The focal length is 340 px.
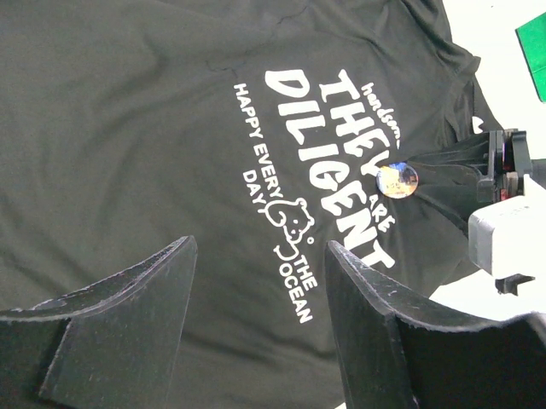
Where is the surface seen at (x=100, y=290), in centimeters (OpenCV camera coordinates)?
(-4.4, 2.2, 8.5)

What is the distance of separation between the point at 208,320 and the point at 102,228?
118mm

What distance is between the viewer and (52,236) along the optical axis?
25.6 cm

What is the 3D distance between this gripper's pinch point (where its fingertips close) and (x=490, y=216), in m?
0.160

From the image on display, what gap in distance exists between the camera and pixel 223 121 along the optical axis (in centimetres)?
31.8

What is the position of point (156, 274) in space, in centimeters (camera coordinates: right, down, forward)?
(-3.4, 2.0, 9.9)

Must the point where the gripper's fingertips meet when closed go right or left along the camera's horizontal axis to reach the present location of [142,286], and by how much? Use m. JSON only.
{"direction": "left", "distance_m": 0.029}

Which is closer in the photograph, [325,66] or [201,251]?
[201,251]

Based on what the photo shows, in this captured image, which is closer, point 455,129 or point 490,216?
point 490,216

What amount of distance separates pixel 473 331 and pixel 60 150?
0.991ft

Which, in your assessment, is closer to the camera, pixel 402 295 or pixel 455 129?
pixel 402 295

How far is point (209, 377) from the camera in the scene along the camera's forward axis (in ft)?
0.945

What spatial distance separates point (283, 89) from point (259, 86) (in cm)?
2.6

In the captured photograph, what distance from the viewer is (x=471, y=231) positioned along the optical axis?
8.81 inches

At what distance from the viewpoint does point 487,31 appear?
18.85 inches

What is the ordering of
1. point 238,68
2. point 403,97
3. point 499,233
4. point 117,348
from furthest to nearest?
point 403,97 > point 238,68 > point 499,233 > point 117,348

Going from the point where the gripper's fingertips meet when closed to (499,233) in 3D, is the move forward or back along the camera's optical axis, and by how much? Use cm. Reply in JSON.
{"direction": "forward", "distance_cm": 5.0}

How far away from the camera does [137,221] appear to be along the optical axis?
0.920 ft

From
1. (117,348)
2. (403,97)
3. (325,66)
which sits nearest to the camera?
(117,348)

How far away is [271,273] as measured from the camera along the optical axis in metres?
0.318

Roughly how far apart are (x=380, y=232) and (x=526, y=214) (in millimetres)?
157

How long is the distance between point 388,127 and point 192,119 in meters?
0.226

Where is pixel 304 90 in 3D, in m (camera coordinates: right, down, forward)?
(0.035, -0.123, 0.354)

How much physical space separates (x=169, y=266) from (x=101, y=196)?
19.4 cm

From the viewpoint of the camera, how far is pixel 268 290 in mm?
315

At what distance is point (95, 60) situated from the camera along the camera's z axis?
0.281m

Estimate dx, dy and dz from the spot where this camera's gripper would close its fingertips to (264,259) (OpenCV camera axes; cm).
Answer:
(-0.1, 3.2, 16.8)
